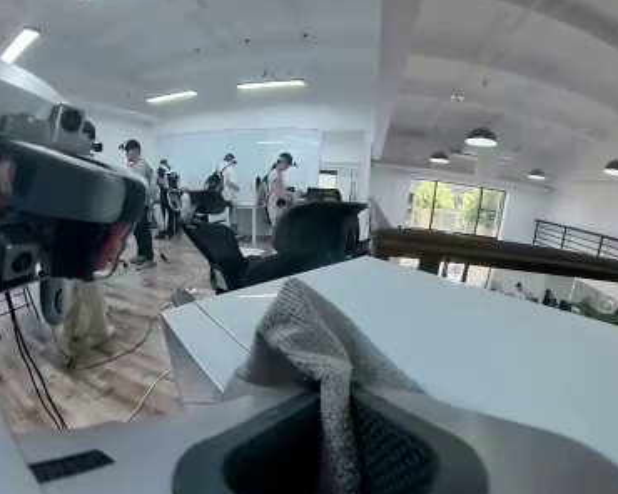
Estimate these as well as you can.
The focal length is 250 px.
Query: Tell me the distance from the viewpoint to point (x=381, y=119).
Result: About 10.9 feet
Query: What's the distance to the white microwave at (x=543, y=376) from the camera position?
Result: About 0.4 feet
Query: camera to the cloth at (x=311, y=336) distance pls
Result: About 0.4 feet
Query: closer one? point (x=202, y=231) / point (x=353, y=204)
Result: Point (x=353, y=204)
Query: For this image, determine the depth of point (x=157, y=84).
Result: About 16.0 feet
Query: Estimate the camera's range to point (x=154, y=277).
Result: About 9.8 feet
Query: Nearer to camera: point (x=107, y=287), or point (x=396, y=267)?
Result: Point (x=396, y=267)
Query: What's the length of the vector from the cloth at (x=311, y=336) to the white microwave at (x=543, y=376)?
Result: About 0.6 feet
